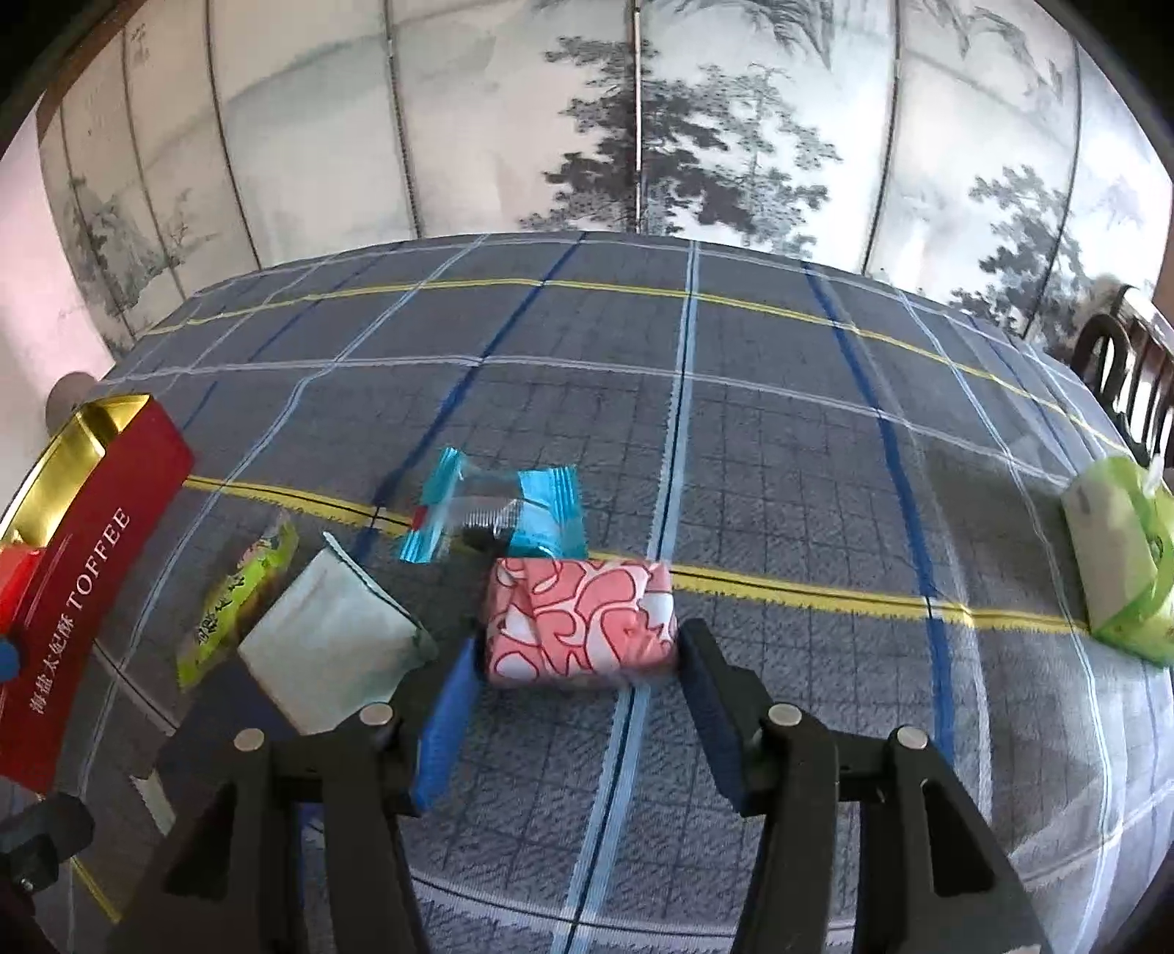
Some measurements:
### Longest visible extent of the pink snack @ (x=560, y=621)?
About 4.6 centimeters

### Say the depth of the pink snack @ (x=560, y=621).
About 10.5 centimeters

